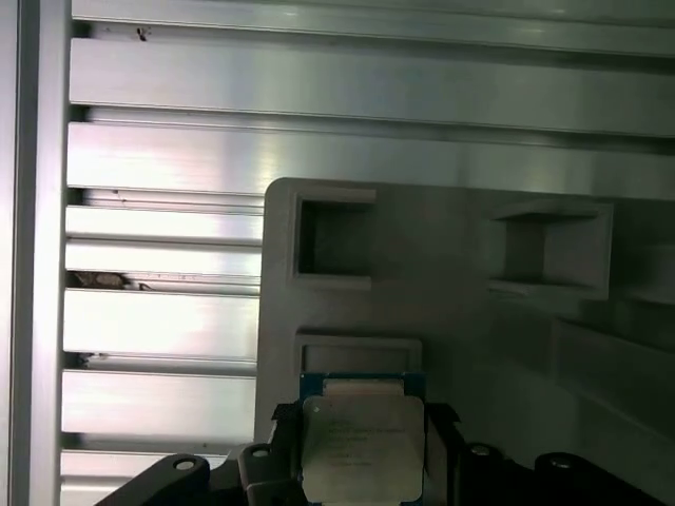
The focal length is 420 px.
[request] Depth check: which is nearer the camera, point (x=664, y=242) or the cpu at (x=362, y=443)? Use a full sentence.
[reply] Checking point (x=664, y=242) against the cpu at (x=362, y=443), the one with less depth is the cpu at (x=362, y=443).
